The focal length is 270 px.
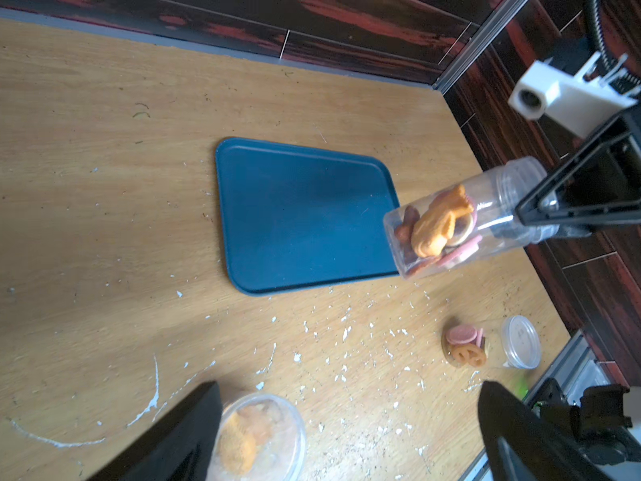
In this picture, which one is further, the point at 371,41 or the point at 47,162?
the point at 371,41

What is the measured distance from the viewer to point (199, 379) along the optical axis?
292 mm

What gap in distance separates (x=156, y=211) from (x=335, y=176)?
0.877 feet

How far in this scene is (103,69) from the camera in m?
0.379

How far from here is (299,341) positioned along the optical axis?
344 millimetres

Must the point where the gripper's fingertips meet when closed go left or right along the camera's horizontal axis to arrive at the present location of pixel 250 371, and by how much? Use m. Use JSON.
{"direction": "left", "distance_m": 0.087}

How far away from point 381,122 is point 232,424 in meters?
0.569

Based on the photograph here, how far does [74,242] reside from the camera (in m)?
0.296

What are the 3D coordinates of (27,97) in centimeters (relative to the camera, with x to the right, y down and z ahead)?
(-32.0, -14.8, 33.2)

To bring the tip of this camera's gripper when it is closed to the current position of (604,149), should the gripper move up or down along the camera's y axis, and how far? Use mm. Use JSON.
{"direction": "up", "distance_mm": 105}

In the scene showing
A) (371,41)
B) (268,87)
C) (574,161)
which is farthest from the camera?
(371,41)

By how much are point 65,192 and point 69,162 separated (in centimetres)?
3.5

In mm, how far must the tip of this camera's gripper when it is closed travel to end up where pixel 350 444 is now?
291

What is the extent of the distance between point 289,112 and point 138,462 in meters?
0.493

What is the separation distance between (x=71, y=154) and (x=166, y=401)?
0.885 ft

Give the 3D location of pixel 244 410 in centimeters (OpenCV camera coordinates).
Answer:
(-6.8, 14.6, 25.4)

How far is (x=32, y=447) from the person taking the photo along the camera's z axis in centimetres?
23.5

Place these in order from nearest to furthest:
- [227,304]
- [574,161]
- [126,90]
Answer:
[574,161] → [227,304] → [126,90]

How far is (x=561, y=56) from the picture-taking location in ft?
0.618

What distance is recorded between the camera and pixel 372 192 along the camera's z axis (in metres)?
0.494

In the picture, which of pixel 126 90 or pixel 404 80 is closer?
pixel 126 90

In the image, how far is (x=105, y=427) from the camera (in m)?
0.253

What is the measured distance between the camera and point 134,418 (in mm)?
262

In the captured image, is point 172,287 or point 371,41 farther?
point 371,41

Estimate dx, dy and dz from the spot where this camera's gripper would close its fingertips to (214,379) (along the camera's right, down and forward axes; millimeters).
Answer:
(-120, 87, 202)

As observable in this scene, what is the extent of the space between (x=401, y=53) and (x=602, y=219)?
0.618 metres

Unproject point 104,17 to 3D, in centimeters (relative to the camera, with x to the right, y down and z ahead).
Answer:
(-29.3, -28.6, 40.3)
